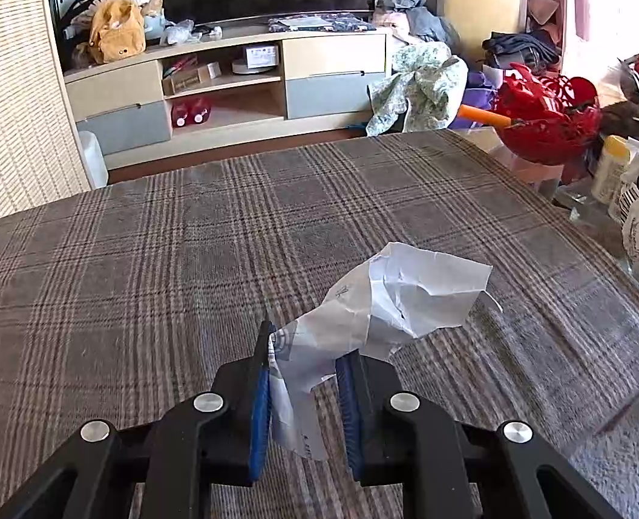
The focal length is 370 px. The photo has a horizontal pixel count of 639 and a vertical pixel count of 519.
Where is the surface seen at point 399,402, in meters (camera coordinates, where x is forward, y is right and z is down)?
(0.078, 0.018, 0.032)

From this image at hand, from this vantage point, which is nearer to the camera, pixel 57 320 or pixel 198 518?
pixel 198 518

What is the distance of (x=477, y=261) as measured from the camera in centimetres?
36.2

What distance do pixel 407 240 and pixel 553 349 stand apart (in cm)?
19.0

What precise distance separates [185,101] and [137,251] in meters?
1.321

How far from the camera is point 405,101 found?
1476 millimetres

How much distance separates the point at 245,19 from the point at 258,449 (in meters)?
1.888

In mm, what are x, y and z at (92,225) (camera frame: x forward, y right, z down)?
(427, -300, -41)

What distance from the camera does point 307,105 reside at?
58.89 inches

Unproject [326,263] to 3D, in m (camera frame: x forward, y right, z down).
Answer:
(0.365, 0.007, 0.004)

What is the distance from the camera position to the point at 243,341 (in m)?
0.296

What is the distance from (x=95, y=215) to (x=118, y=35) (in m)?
1.154

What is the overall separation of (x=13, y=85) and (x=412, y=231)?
92.4cm

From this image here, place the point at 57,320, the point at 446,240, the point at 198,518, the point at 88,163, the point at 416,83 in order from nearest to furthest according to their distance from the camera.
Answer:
the point at 198,518 → the point at 57,320 → the point at 446,240 → the point at 88,163 → the point at 416,83

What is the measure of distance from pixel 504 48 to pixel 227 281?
1.691 meters

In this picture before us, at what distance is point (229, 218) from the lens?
0.429 m

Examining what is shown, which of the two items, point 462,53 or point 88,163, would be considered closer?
point 88,163

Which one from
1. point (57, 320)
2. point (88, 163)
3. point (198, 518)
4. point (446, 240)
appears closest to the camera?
point (198, 518)

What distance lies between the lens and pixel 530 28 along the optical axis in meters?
1.456

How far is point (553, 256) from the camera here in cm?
36.0

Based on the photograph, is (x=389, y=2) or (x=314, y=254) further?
(x=389, y=2)

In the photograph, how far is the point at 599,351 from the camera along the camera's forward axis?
26.3 cm

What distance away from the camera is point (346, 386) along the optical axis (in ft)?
0.291
